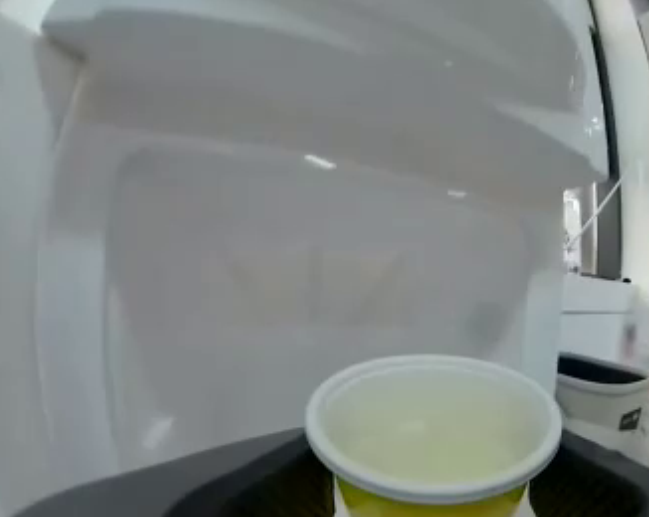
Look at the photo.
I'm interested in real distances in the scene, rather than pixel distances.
dist pixel (x=182, y=175) to pixel (x=194, y=154) - 0.012 m.
depth at pixel (x=544, y=223) - 0.168 m.
pixel (x=558, y=293) depth value - 0.168 m.
